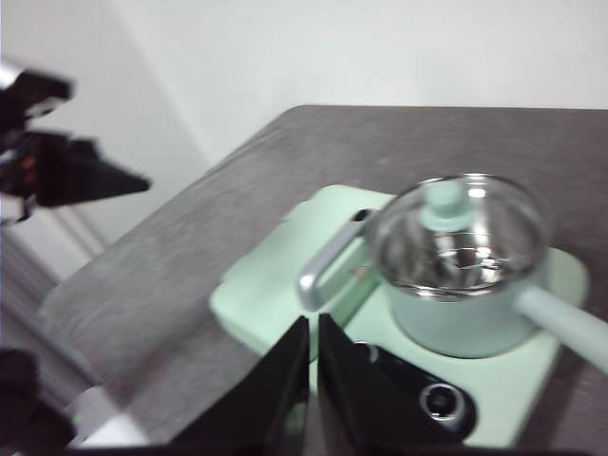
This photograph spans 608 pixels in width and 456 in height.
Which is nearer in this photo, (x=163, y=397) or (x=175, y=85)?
(x=163, y=397)

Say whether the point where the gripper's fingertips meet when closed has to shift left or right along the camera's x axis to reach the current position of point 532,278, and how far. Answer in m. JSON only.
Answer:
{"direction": "right", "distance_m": 0.173}

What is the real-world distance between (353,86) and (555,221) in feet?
1.948

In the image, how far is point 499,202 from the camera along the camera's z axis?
40.2 cm

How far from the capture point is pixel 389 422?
0.071m

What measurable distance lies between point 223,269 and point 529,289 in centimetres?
48.5

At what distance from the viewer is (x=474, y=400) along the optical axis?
0.355m

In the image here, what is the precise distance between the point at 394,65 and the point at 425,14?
12.3 cm

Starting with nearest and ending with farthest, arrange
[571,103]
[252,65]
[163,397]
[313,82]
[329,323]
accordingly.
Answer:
[329,323], [163,397], [571,103], [313,82], [252,65]

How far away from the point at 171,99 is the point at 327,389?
1655 millimetres

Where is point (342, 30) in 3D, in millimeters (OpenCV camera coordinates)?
(66, -422, 926)

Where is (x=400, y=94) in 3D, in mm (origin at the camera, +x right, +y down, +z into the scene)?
(192, -286, 928)

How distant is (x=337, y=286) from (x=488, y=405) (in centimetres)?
17.8

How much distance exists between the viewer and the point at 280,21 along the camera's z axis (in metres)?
1.021

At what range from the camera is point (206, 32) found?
1.228m

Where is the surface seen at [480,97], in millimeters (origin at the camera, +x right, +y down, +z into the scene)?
(318, -245, 813)

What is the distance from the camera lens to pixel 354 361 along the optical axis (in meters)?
0.093

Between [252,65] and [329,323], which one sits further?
[252,65]

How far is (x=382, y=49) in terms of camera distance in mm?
890

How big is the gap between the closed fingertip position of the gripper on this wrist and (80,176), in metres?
0.274

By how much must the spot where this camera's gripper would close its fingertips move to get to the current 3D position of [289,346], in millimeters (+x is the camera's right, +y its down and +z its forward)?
(-6, -2, -23)

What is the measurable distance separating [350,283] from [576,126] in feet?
1.565

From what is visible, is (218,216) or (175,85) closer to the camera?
(218,216)

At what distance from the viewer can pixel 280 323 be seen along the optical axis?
0.450 m

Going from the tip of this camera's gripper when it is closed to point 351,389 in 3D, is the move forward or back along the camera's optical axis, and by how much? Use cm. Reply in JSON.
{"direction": "back", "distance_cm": 4.2}

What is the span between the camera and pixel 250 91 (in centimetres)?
127.2

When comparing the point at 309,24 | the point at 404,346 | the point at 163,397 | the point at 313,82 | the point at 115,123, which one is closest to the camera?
the point at 404,346
